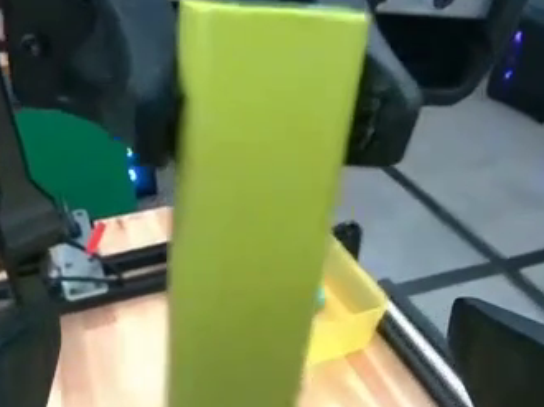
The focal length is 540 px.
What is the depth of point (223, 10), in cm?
6.4
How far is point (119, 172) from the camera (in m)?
1.681
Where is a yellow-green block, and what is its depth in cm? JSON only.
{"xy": [272, 56], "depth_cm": 6.7}
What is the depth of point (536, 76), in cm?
296.5
